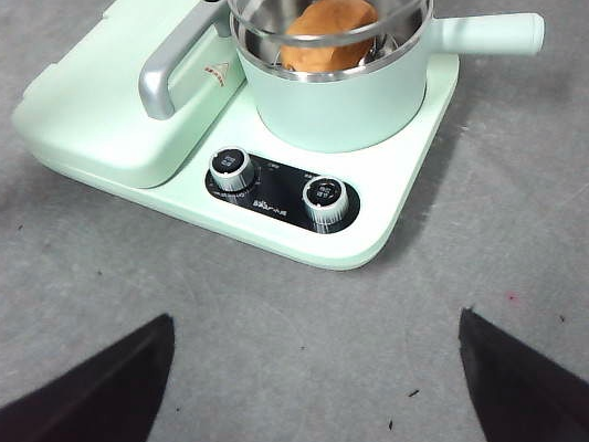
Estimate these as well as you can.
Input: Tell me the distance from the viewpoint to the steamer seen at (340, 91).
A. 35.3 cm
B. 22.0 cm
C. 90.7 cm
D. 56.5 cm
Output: A. 35.3 cm
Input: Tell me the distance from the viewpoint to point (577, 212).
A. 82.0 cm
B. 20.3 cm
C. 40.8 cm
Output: C. 40.8 cm
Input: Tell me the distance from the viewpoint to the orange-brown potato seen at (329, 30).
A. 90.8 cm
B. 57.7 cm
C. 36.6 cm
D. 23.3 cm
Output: C. 36.6 cm
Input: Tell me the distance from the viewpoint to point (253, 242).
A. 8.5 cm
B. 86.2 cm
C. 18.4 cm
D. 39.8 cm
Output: D. 39.8 cm
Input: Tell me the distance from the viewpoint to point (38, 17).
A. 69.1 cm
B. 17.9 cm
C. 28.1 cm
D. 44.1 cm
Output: A. 69.1 cm
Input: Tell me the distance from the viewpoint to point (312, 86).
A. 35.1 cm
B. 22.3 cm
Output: A. 35.1 cm
